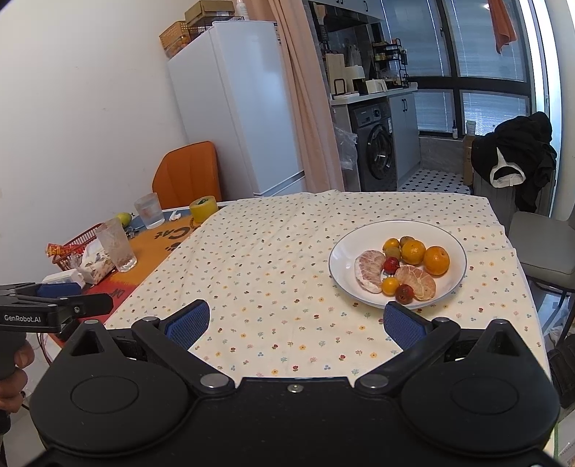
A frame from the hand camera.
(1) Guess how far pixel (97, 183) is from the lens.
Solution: 113.1 centimeters
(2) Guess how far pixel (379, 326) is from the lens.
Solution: 31.1 centimeters
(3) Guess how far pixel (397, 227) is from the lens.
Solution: 43.7 centimeters
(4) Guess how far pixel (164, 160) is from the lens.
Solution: 137.5 centimeters
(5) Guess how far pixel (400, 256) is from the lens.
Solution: 39.0 centimeters
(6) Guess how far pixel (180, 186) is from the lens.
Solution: 135.9 centimeters
